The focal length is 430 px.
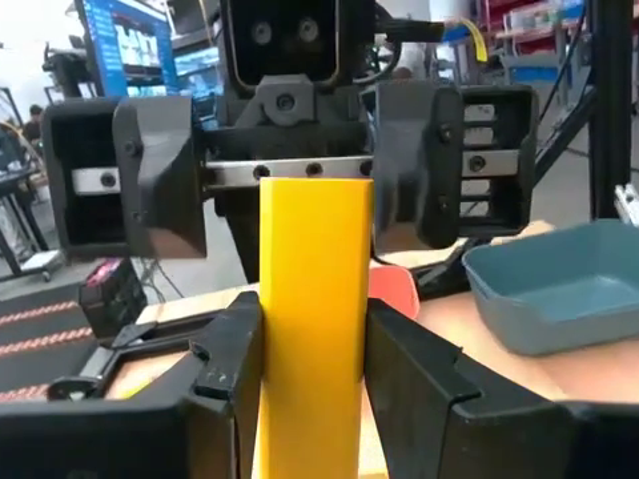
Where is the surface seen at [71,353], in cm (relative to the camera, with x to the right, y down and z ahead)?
(-148.2, 68.0, 243.4)

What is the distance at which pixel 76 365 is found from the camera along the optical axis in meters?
2.294

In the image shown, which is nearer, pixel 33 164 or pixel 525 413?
pixel 525 413

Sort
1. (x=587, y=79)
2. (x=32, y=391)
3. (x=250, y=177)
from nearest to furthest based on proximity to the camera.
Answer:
(x=250, y=177) → (x=587, y=79) → (x=32, y=391)

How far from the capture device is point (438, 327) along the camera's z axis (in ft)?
1.871

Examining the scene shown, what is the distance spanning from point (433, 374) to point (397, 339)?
0.013 meters

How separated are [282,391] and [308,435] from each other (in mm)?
12

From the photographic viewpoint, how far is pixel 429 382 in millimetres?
68

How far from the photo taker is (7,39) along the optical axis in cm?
423.7

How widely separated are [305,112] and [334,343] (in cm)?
11.1

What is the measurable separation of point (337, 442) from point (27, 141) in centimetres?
480.2

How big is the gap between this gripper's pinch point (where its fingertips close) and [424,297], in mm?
554

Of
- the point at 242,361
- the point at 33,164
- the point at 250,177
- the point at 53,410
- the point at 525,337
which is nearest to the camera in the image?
the point at 53,410

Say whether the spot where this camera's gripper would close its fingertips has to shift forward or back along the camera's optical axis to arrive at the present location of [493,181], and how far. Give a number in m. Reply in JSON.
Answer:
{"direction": "forward", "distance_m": 0.063}

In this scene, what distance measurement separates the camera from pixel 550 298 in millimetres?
574

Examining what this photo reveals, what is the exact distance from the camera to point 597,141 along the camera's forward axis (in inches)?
22.63

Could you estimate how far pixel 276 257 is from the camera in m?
0.096

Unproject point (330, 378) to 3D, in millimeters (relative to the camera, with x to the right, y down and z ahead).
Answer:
(2, 31, 97)

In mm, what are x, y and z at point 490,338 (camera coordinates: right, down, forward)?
(203, 119, 531)

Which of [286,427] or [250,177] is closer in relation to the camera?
[286,427]

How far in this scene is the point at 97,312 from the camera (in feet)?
7.486

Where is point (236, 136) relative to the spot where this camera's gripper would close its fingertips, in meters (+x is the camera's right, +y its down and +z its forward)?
(-0.034, -0.062, 0.064)

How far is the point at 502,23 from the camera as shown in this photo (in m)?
4.784

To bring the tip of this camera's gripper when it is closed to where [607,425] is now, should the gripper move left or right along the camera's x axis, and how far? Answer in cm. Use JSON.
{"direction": "right", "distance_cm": 2.4}

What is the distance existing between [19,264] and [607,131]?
4775 mm

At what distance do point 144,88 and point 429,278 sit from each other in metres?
1.063
